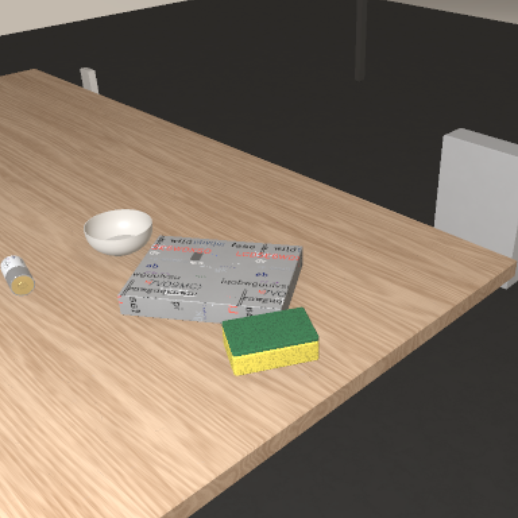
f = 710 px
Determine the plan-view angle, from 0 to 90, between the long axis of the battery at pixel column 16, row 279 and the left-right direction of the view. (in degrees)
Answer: 62
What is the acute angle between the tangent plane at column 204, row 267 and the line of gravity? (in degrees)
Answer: 90
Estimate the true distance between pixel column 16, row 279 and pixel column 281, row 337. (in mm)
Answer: 392
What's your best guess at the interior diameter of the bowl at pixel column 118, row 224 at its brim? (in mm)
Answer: 98
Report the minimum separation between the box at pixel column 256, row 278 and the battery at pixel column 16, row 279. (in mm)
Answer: 136
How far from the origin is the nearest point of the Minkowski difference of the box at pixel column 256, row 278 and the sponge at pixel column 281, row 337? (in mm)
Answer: 7
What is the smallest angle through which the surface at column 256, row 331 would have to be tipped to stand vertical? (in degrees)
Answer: 90
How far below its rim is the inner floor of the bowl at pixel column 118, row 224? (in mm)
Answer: 36
